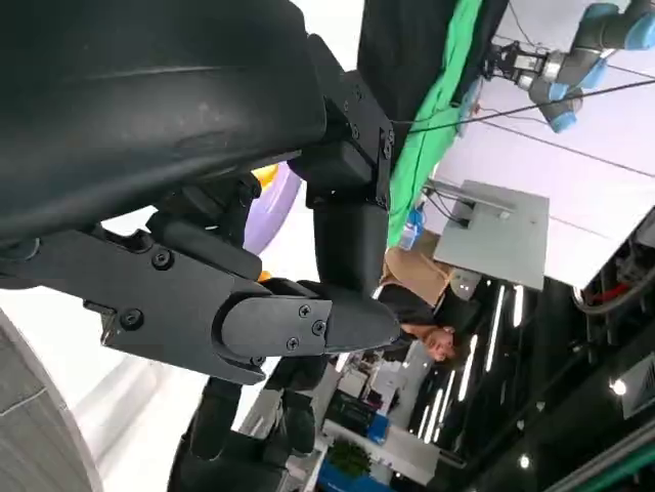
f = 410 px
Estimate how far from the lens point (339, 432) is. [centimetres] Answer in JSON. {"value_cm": 582.7}
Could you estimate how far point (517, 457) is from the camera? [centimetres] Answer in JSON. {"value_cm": 385.8}
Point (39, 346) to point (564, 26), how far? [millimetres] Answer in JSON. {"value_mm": 1942}
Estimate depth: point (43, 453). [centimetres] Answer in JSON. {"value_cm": 128.1}
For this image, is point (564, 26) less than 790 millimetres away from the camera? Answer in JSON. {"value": false}
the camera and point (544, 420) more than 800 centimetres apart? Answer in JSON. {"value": false}
